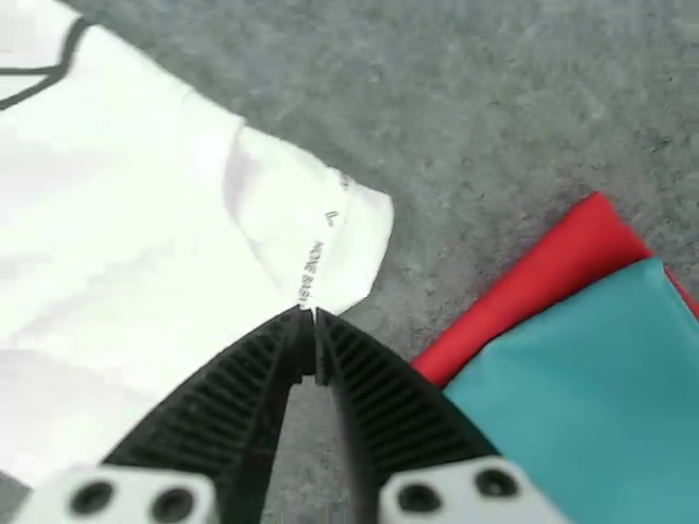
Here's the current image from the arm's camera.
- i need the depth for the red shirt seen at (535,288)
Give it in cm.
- Approximately 19.5 centimeters
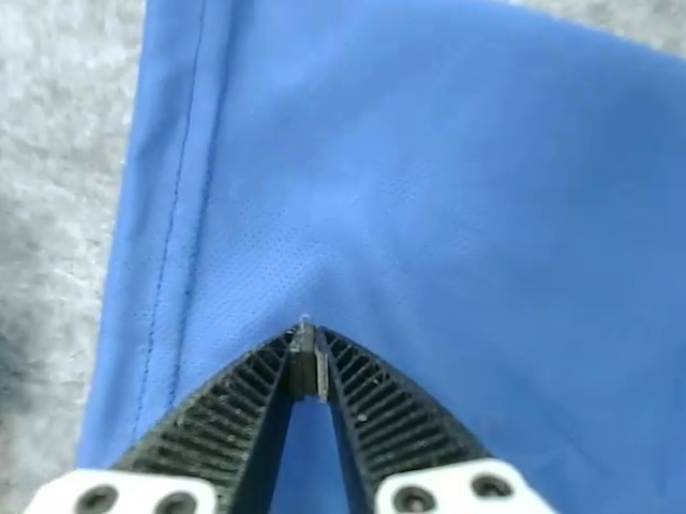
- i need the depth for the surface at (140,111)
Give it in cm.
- Approximately 12.5 centimeters
